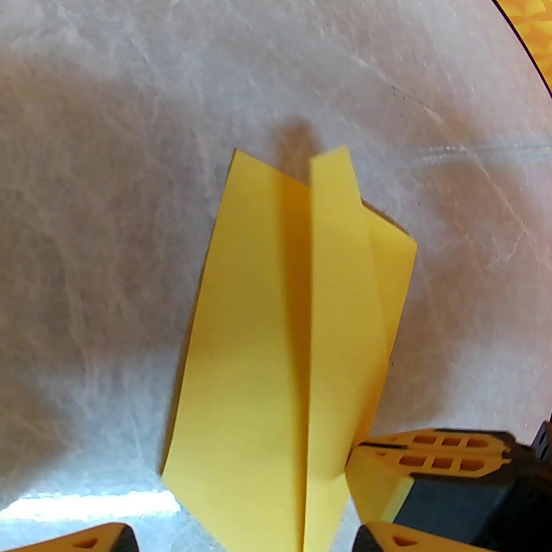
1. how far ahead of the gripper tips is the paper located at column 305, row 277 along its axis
around 7.4 centimeters
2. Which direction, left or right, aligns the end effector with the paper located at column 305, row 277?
right
